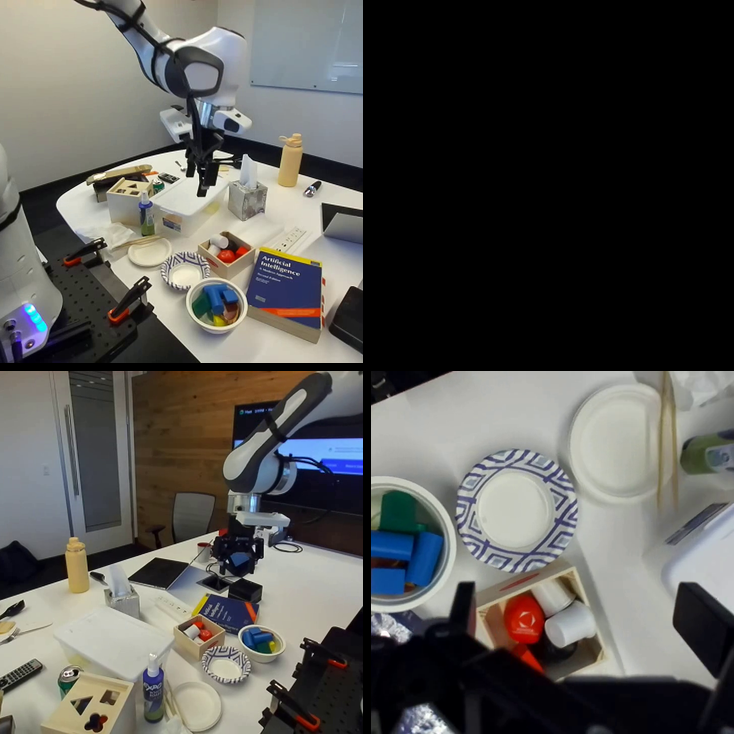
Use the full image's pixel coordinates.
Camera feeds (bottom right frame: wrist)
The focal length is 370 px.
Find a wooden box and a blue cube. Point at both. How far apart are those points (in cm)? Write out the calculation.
Wooden box: at (494, 595), depth ≈ 46.1 cm
Blue cube: at (387, 580), depth ≈ 42.0 cm
Difference in the image plane ≈ 12.2 cm
Depth difference = 46.1 - 42.0 = 4.1 cm
Straight-line distance = √(difference in the image plane² + depth difference²) = √(12.2² + 4.1²) = 12.9 cm
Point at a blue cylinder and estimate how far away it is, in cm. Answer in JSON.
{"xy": [383, 544], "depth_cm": 40.9}
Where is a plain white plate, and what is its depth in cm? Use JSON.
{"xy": [615, 442], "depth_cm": 48.6}
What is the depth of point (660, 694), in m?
0.091
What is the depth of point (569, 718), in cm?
7.3
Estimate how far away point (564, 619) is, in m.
0.453
